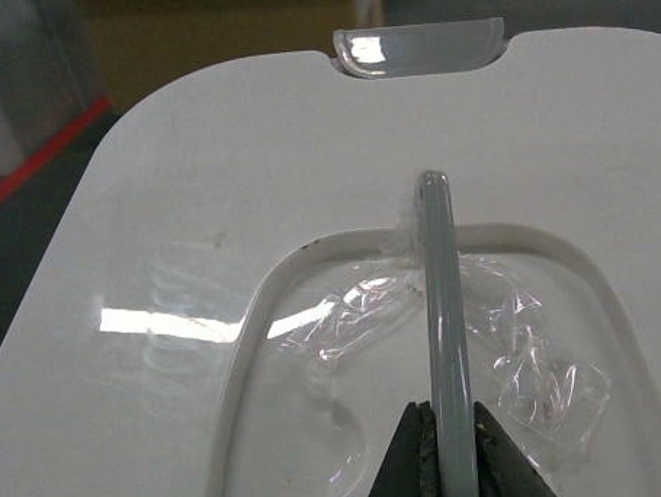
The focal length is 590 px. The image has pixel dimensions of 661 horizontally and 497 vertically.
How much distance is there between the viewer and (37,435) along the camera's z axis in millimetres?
140

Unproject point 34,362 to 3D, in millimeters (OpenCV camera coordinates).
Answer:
(-74, 29, 154)

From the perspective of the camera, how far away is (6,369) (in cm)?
15.3

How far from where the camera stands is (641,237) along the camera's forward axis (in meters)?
0.149

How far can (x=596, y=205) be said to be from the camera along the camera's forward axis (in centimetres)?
15.9

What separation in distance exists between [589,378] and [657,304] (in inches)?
1.13

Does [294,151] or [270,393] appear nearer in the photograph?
[270,393]

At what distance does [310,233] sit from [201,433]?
6.2 centimetres

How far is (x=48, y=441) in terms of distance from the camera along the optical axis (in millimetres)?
139

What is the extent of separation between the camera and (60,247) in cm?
17.8

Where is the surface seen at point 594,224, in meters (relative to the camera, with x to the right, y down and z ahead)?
(0.072, -0.007, 0.154)

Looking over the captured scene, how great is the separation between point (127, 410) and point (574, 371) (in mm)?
104

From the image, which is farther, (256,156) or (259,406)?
(256,156)

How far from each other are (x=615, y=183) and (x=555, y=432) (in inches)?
3.23

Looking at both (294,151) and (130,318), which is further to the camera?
(294,151)

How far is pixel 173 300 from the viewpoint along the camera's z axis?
0.523 feet

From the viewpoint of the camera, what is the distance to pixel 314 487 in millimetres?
121

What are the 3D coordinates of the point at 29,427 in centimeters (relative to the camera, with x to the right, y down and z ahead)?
(-7.0, 4.2, 14.2)

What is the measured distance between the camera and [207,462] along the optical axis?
0.416 ft

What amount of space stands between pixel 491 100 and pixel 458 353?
0.128m
